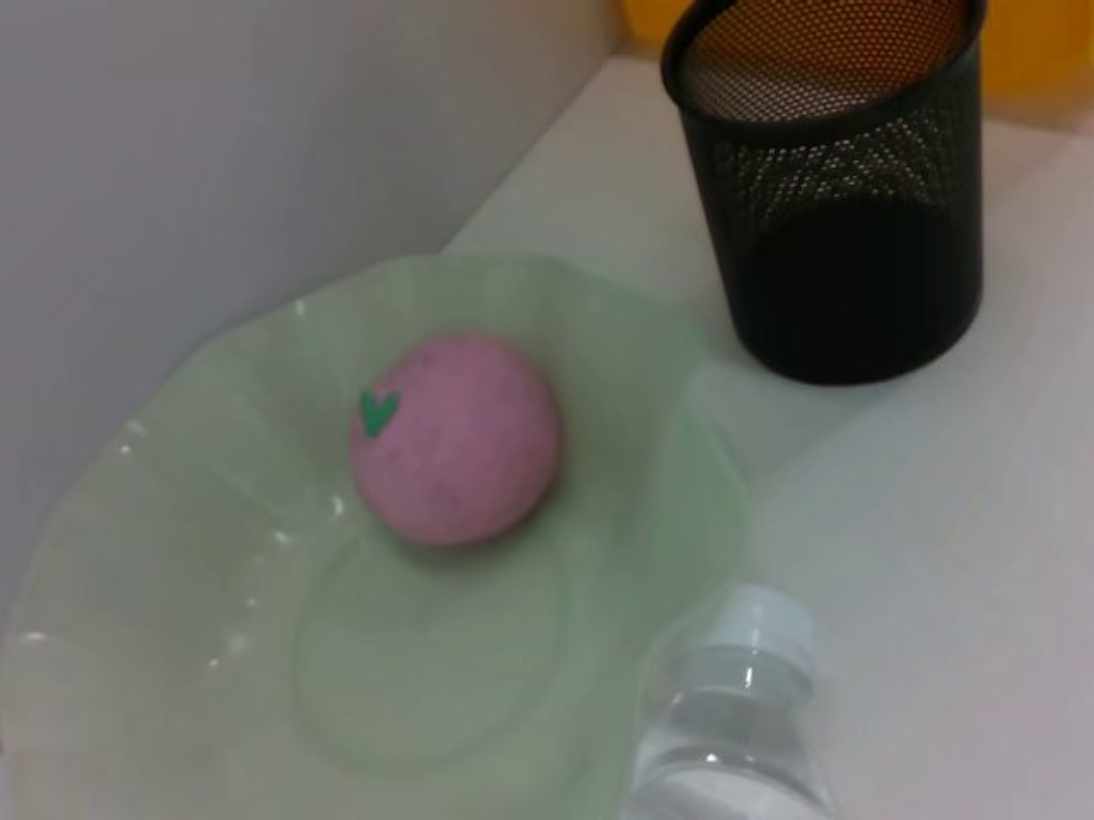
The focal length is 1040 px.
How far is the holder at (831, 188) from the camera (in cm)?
28.7
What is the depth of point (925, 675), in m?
0.261
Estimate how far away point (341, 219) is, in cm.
38.7
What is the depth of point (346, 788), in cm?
29.4
